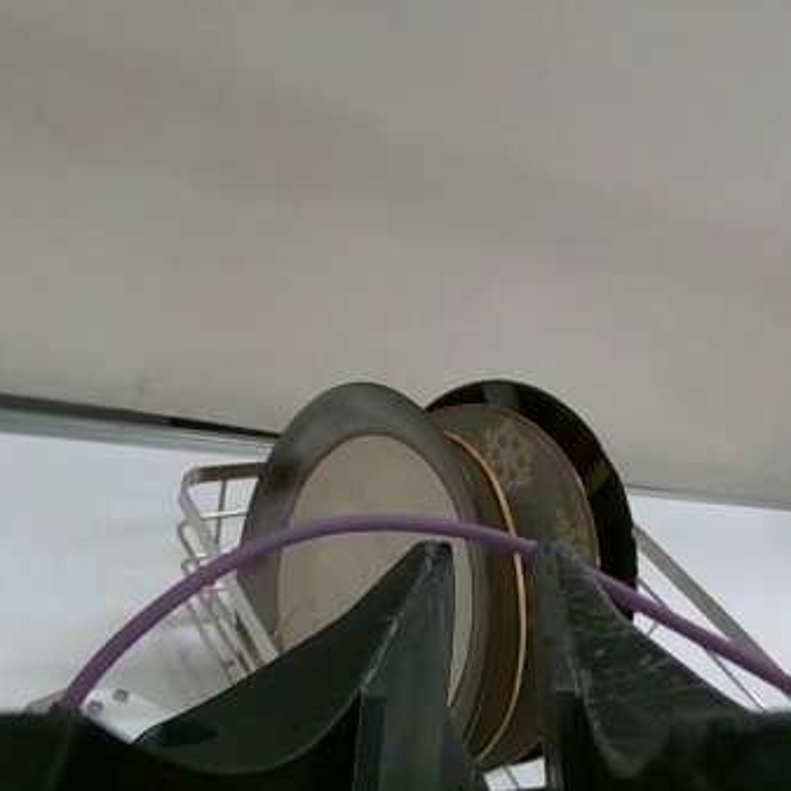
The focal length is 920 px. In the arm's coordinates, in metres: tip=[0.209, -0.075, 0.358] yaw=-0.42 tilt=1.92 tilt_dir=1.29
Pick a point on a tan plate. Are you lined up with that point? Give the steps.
Tan plate: pixel (505, 566)
Going straight down, the gripper lands: below the picture
Gap right in the picture ≈ 0.054 m
Gap up in the picture ≈ 0.228 m
Picture right, in the arm's axes = (cos(yaw), sin(yaw)) = (cos(-0.42), sin(-0.42)) = (0.913, -0.408)
Picture up, in the arm's axes = (-sin(yaw), cos(yaw)) = (0.408, 0.913)
Move = gap right · picture right + gap up · picture up = 0.054 · (0.913, -0.408) + 0.228 · (0.408, 0.913) = (0.142, 0.186) m
New position = tip + move = (0.209, -0.075) + (0.142, 0.186) = (0.351, 0.111) m
Distance to move = √(0.142² + 0.186²) = 0.234 m
Lined up (within 0.02 m)? 0.234 ≥ 0.02, so no
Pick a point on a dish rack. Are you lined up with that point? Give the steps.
Dish rack: pixel (233, 637)
Going straight down, the gripper lands: below the picture
Gap right in the picture ≈ -0.062 m
Gap up in the picture ≈ 0.274 m
Picture right, in the arm's axes = (cos(yaw), sin(yaw)) = (cos(-0.42), sin(-0.42)) = (0.913, -0.408)
Picture up, in the arm's axes = (-sin(yaw), cos(yaw)) = (0.408, 0.913)
Move = gap right · picture right + gap up · picture up = -0.062 · (0.913, -0.408) + 0.274 · (0.408, 0.913) = (0.055, 0.275) m
New position = tip + move = (0.209, -0.075) + (0.055, 0.275) = (0.264, 0.200) m
Distance to move = √(0.055² + 0.275²) = 0.280 m
Lined up (within 0.02 m)? 0.280 ≥ 0.02, so no
